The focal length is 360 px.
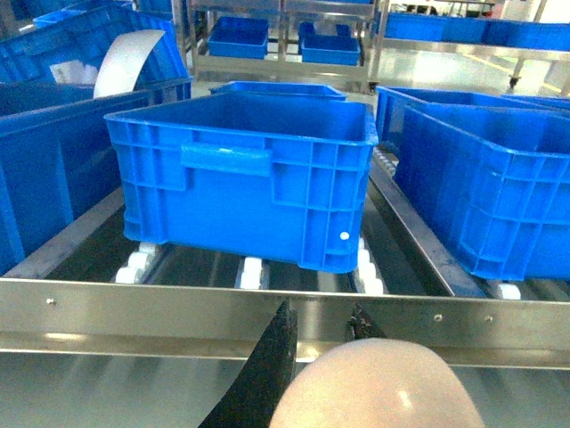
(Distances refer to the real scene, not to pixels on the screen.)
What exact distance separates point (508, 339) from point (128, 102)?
0.66 metres

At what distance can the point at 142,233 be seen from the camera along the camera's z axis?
455 mm

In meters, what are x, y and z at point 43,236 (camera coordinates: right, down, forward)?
(-0.303, 0.015, 0.429)

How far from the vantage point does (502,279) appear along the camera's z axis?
1.476 ft

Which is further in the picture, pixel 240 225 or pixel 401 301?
pixel 240 225

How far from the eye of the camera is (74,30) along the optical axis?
71.1cm

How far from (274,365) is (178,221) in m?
0.40

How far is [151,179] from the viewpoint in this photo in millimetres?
425

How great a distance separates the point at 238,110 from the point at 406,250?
483mm

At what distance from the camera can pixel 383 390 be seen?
0.07m

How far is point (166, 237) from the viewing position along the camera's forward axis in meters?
0.46

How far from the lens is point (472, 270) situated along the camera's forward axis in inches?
17.36

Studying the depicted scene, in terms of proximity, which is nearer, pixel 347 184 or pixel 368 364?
pixel 368 364

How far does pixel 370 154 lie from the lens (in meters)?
0.38

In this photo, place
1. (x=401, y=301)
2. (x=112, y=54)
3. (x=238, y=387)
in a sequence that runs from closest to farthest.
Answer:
1. (x=238, y=387)
2. (x=401, y=301)
3. (x=112, y=54)

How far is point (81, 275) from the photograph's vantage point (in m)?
0.41

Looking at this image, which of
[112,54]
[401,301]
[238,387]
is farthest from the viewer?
[112,54]

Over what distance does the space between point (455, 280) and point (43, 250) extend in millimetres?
469

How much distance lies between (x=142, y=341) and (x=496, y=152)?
1.462ft

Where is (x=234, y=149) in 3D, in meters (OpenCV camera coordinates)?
(-0.062, -0.078, 0.374)

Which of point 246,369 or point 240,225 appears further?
point 240,225

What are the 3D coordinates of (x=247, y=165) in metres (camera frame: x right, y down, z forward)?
(-0.049, -0.061, 0.374)

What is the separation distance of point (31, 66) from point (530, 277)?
97.3cm
